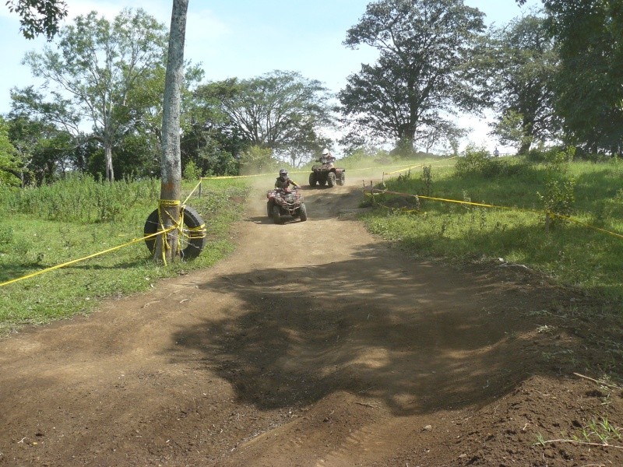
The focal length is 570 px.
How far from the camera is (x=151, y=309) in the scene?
8.47 m

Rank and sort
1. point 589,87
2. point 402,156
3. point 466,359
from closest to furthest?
point 466,359
point 589,87
point 402,156

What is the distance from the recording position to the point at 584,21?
14.2 meters

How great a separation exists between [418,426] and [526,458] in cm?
120

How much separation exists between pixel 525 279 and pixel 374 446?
17.5 ft

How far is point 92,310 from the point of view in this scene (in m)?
8.39

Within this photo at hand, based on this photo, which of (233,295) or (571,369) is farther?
(233,295)

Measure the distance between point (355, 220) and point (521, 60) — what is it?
88.6 ft

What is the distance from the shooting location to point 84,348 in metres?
7.16

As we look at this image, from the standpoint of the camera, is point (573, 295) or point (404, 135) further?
point (404, 135)

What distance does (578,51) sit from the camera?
15.8 metres

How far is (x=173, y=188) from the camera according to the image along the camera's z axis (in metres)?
11.4

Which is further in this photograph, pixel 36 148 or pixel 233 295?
pixel 36 148

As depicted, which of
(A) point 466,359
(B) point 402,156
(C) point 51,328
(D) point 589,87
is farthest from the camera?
(B) point 402,156

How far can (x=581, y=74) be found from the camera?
15852 mm

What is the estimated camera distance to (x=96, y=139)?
40719 mm

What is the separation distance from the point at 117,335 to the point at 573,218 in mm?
10340

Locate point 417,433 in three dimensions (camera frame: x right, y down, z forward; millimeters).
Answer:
(912, 1720, 4898)

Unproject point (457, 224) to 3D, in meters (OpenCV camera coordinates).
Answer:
(3.58, -0.22, 13.99)

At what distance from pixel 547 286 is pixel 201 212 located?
35.9 feet

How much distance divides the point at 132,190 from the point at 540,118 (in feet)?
101

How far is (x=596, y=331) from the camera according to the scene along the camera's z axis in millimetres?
6539

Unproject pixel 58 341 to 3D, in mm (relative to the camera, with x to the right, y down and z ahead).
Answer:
(-3222, 1371, 7258)
